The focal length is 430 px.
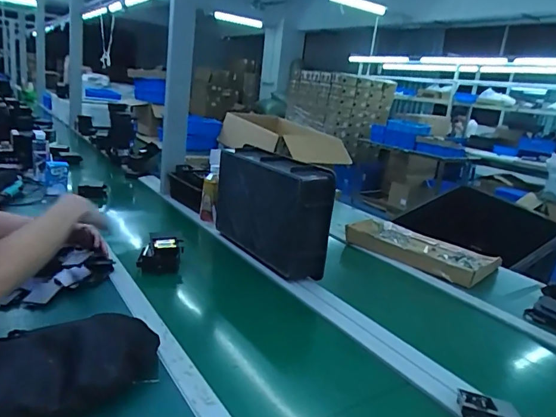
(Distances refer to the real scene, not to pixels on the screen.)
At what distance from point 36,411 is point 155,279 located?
0.509m

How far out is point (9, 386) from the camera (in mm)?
527

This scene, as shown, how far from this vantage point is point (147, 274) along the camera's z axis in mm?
1027

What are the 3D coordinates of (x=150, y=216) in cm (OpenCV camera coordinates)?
(-49.8, 3.1, 166.6)

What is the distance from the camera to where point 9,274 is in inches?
26.45

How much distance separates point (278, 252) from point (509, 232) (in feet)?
3.557

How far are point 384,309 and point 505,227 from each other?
0.755m

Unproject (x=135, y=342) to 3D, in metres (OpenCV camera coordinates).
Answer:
(-0.220, 0.207, 0.659)

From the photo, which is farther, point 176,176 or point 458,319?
point 176,176

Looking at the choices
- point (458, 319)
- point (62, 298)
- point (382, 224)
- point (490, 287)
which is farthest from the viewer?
point (382, 224)

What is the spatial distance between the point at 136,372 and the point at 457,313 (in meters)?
0.821

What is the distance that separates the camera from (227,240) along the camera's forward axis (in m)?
1.296

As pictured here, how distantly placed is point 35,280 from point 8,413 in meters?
0.408

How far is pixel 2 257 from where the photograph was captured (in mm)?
674

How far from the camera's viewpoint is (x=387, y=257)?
129.1 cm

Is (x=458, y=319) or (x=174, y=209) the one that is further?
(x=174, y=209)

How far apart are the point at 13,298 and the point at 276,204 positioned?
0.593 metres

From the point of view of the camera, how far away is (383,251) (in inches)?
51.37

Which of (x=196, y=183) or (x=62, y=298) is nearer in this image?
(x=62, y=298)

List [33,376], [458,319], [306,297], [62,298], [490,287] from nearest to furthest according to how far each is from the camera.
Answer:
[33,376] < [62,298] < [306,297] < [458,319] < [490,287]

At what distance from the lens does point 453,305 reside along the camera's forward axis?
1116 mm

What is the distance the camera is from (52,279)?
88.5 cm

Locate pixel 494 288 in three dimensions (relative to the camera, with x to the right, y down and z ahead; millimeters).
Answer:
(638, 236, 1260)
